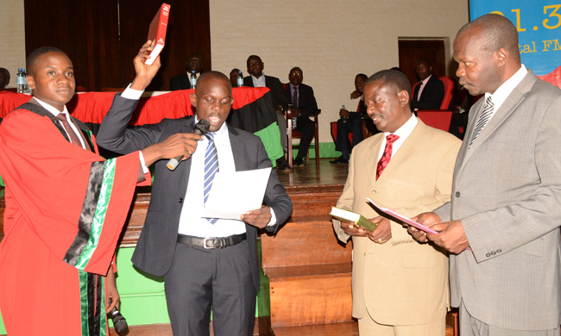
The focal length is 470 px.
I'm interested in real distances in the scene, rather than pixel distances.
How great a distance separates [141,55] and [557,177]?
156cm

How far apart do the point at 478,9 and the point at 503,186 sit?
4.74 feet

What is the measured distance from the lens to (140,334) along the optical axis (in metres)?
3.25

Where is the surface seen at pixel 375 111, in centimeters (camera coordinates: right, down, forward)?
(45, -27, 221)

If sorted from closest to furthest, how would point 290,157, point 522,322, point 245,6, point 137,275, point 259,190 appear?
point 522,322
point 259,190
point 137,275
point 290,157
point 245,6

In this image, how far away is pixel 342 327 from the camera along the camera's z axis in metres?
2.90

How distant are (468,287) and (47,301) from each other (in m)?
1.57

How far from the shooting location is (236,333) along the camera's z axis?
214 centimetres

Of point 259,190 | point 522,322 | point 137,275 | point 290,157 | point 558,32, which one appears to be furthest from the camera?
point 290,157

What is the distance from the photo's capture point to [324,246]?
3219 mm

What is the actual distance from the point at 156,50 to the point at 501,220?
4.51 feet

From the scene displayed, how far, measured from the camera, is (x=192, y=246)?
210 cm

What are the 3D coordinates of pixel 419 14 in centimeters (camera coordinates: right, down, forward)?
(279, -309, 937)

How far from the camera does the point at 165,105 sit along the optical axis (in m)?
4.42

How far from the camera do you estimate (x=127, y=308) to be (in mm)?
3270

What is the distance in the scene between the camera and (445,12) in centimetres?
944

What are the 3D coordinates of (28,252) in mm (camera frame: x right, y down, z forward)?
(-952, 321, 1762)

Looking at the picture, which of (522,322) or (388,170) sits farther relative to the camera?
(388,170)

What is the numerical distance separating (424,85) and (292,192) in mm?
4049

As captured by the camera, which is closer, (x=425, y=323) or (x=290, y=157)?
(x=425, y=323)

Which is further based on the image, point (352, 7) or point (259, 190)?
point (352, 7)

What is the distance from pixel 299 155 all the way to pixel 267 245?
412 centimetres

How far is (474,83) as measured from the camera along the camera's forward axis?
1.70m
